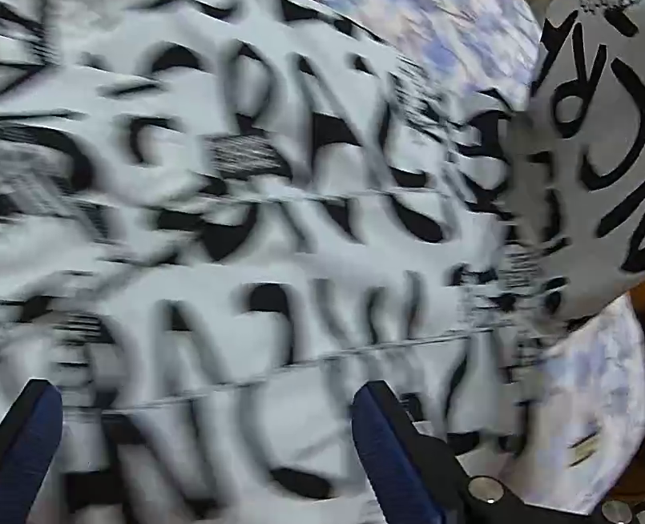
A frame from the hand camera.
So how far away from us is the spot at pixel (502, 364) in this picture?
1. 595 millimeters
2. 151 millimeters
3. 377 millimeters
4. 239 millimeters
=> 3
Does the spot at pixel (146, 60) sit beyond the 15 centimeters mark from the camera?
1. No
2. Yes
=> 2
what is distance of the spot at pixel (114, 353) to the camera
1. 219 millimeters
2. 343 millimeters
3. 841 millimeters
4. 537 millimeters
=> 1
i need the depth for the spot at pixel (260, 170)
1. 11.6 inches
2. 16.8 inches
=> 1
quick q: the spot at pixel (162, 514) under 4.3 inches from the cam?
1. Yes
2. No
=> 2
